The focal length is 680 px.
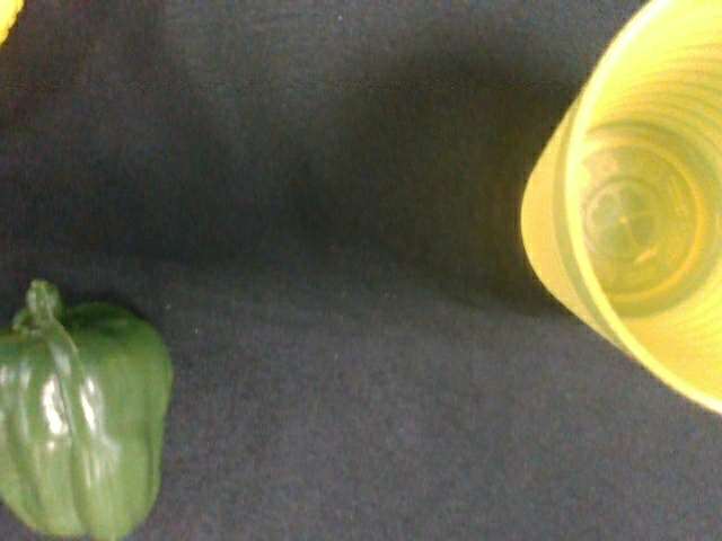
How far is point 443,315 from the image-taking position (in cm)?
19.3

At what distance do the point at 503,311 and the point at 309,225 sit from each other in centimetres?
6.0

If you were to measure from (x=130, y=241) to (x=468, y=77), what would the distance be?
0.106m

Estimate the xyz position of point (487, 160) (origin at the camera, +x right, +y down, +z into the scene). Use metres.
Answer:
(0.035, -0.031, 0.193)

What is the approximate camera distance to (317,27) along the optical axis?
0.193 meters

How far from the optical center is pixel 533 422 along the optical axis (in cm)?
19.3

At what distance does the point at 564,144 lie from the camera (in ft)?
0.382

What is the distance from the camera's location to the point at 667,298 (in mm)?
189

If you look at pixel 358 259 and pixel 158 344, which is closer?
pixel 158 344

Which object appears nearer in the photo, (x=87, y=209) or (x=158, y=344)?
(x=158, y=344)

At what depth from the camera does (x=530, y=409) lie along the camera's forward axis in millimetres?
193

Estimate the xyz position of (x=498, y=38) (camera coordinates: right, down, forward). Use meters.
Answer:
(0.038, -0.065, 0.192)

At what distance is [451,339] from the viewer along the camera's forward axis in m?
0.193

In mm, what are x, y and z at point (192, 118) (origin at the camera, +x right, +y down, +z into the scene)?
(-48, -43, 194)

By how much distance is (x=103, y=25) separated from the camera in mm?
194

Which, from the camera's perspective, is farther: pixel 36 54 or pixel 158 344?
pixel 36 54

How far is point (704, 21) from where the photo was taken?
127mm

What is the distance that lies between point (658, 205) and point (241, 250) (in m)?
0.116

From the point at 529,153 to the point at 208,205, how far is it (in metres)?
0.091

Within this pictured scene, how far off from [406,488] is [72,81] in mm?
148

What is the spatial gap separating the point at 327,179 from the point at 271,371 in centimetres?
5.7
